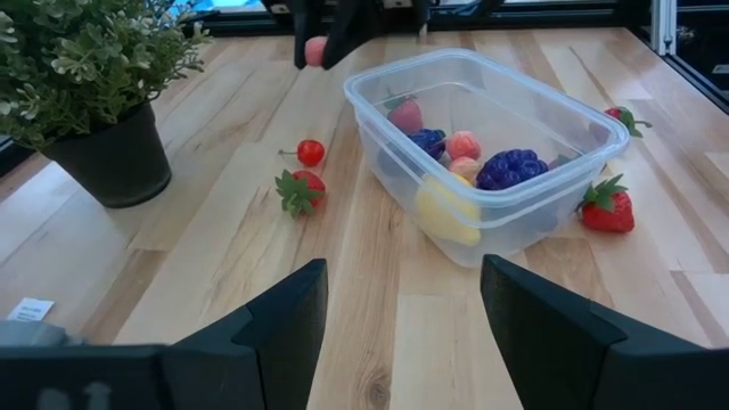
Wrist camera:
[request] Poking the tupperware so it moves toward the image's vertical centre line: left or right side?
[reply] right
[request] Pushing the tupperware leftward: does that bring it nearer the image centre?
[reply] yes
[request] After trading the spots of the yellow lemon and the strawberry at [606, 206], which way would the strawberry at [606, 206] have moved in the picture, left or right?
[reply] left
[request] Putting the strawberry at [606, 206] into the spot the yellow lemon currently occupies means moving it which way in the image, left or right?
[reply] left
